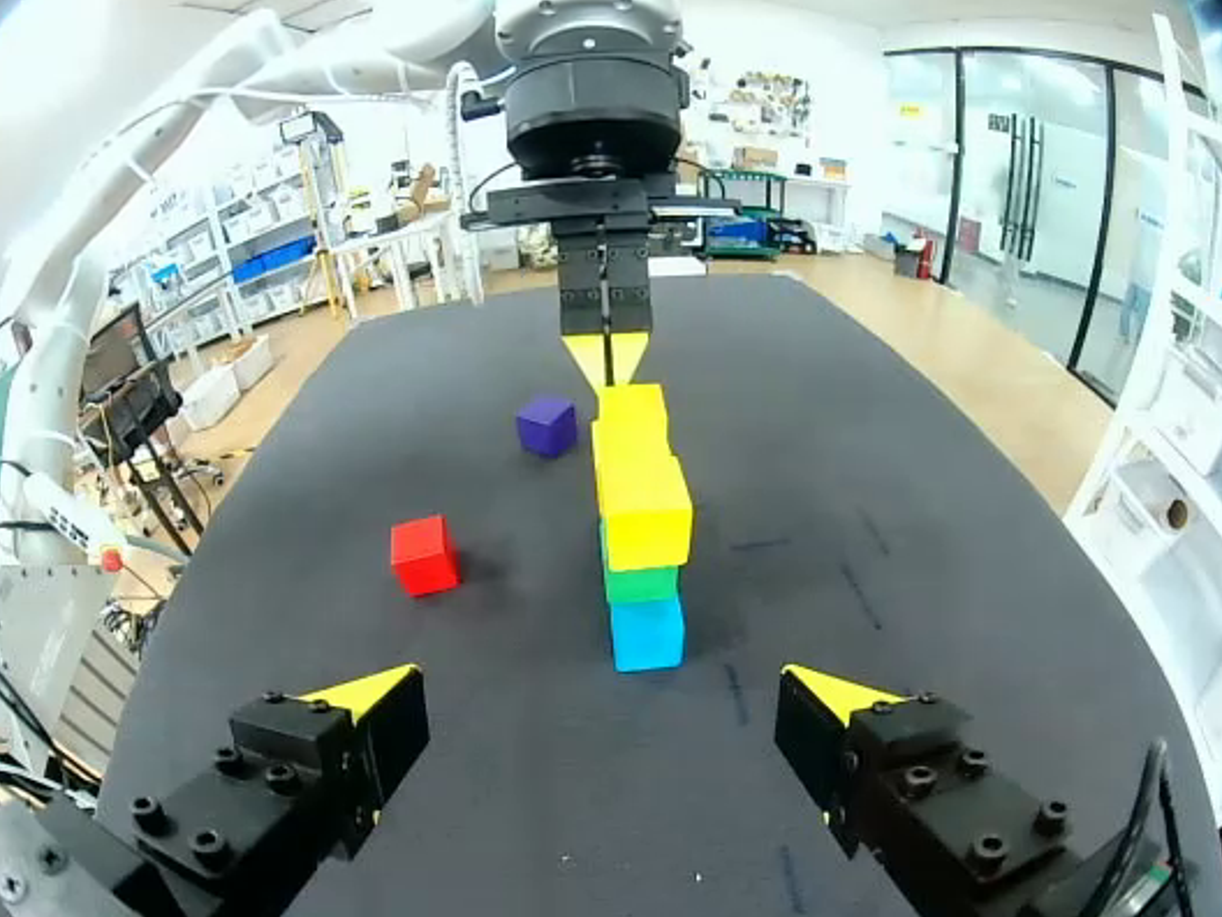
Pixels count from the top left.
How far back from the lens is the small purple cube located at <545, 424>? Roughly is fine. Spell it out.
Three hundred twenty-four millimetres

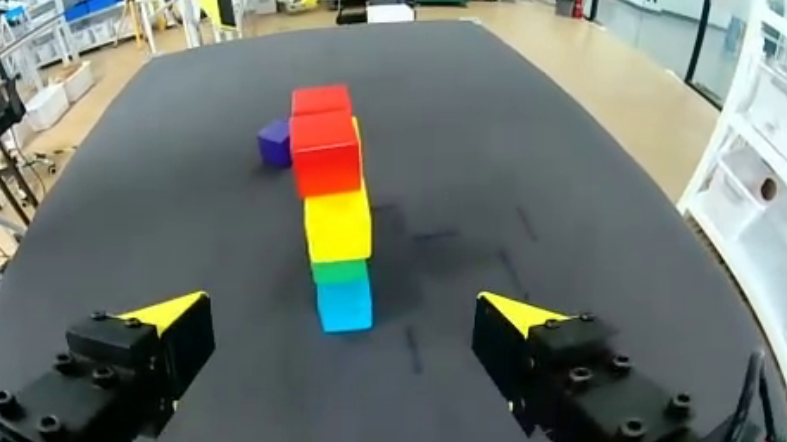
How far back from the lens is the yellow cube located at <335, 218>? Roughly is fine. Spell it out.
One hundred sixty-five millimetres

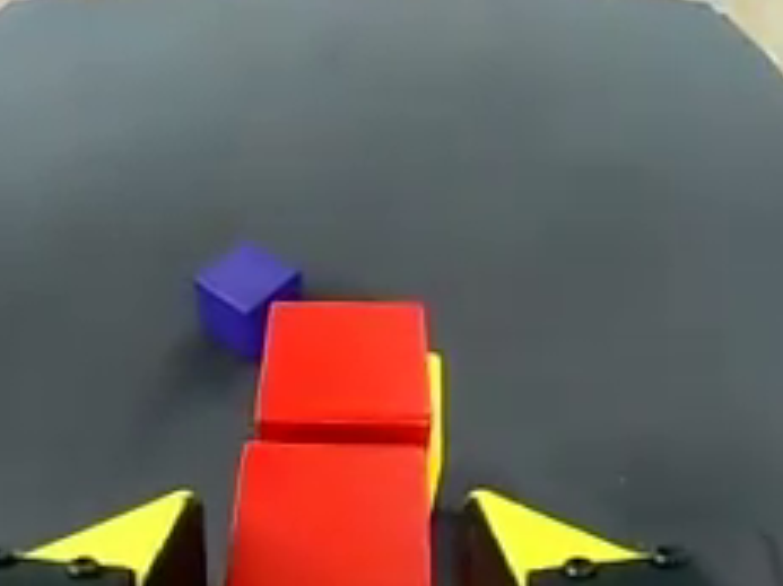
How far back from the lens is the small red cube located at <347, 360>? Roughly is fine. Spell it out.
One hundred twenty-nine millimetres

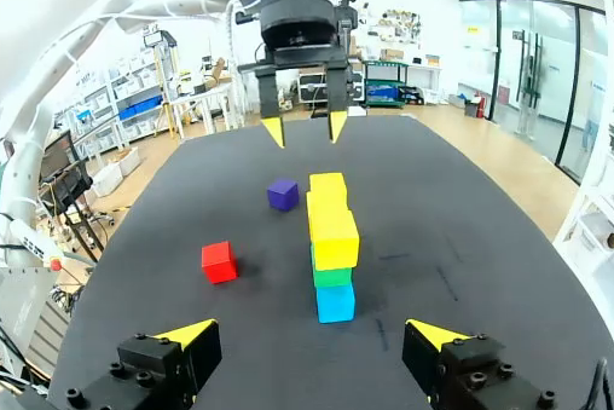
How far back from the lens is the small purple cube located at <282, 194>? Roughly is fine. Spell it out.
Three hundred twenty-four millimetres

